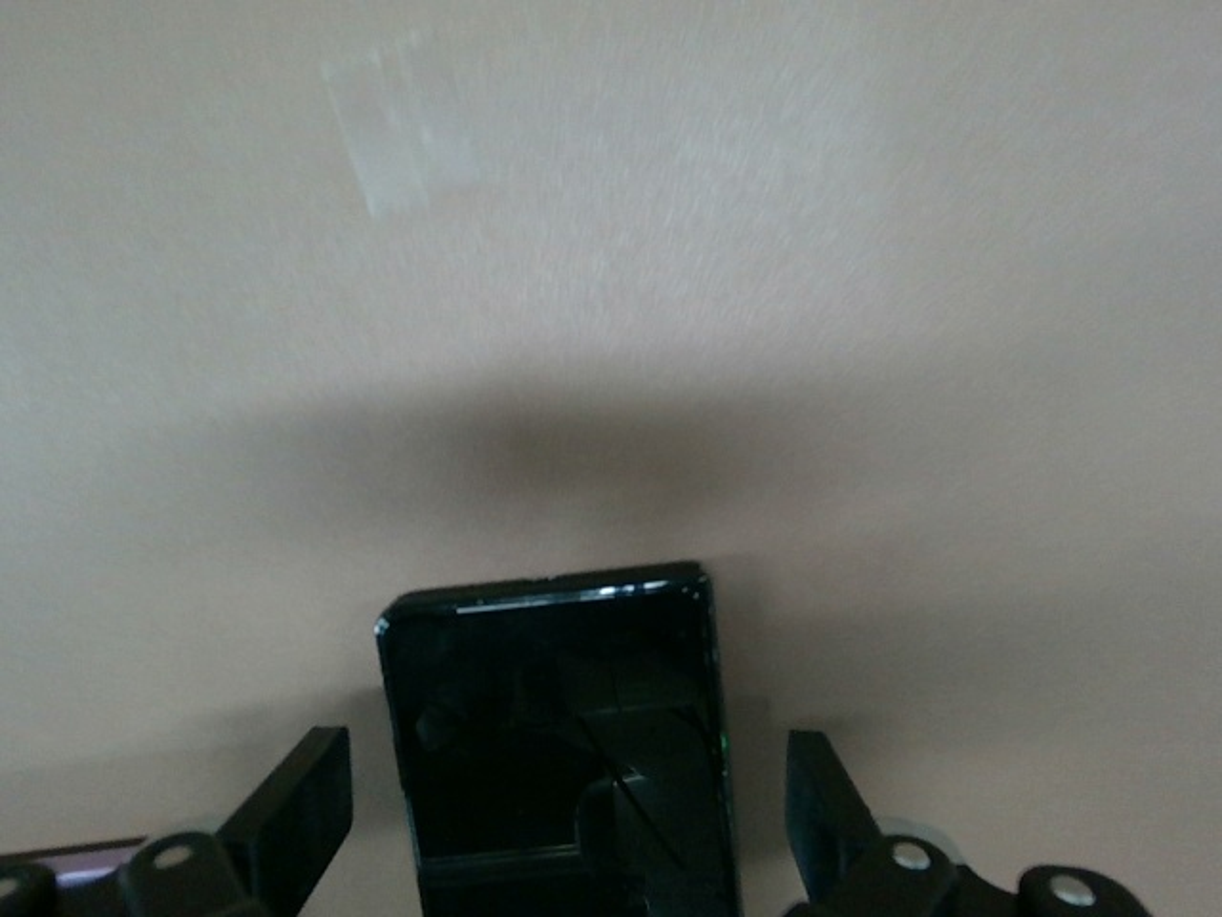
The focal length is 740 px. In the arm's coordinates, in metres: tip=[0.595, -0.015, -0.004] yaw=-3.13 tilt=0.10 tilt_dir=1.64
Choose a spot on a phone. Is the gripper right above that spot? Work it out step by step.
Phone: pixel (558, 717)
Going straight down, the gripper lands at: (570, 746)
Offset right in the picture ~ -0.002 m
Offset up in the picture ~ 0.013 m
Picture right, in the arm's axes = (cos(yaw), sin(yaw)) = (cos(-3.13), sin(-3.13)) = (-1.000, -0.012)
Picture up, in the arm's axes = (-sin(yaw), cos(yaw)) = (0.012, -1.000)
Move = offset right * picture right + offset up * picture up = -0.002 * (-1.000, -0.012) + 0.013 * (0.012, -1.000) = (0.002, -0.013) m
Target = tip + move = (0.595, -0.015) + (0.002, -0.013) = (0.597, -0.028) m
Length of the move = sqrt(0.002**2 + (-0.013)**2) = 0.013 m
Lined up (within 0.02 m)? 0.013 < 0.02, so yes
